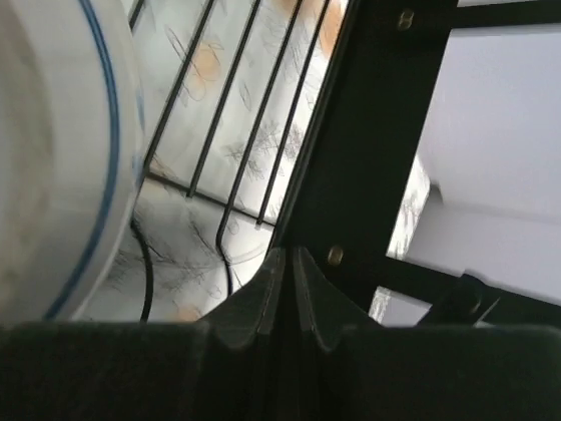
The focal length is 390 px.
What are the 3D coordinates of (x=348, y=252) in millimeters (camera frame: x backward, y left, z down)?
(-145, -25, 15)

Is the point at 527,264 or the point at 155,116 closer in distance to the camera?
the point at 155,116

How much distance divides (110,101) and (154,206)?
0.126 feet

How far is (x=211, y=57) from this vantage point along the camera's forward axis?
147mm

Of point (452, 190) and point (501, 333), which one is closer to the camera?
point (501, 333)

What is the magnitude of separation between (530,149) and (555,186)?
0.163 ft

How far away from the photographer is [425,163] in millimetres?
356

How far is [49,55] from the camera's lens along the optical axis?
0.351 ft

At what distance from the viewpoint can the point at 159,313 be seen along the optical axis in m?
0.153

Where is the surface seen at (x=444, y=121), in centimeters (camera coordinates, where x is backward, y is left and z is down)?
(-32.6, -13.8, -7.5)

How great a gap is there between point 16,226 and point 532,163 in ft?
1.168

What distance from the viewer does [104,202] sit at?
126 millimetres

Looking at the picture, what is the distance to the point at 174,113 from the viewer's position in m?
0.140

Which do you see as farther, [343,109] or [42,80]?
[343,109]

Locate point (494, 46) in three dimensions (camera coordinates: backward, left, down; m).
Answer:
(-0.257, -0.144, -0.110)

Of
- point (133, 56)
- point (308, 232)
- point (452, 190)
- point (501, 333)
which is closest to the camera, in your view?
point (501, 333)

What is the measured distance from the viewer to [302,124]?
0.647 feet

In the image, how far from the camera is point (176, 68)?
13.7 cm

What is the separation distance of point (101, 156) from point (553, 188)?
0.361m

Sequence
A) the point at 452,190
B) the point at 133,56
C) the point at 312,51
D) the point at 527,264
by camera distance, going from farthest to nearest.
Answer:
the point at 452,190
the point at 527,264
the point at 312,51
the point at 133,56

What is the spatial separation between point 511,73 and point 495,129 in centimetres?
5.6

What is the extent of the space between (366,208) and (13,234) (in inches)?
4.40

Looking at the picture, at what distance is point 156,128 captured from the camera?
13.6 centimetres
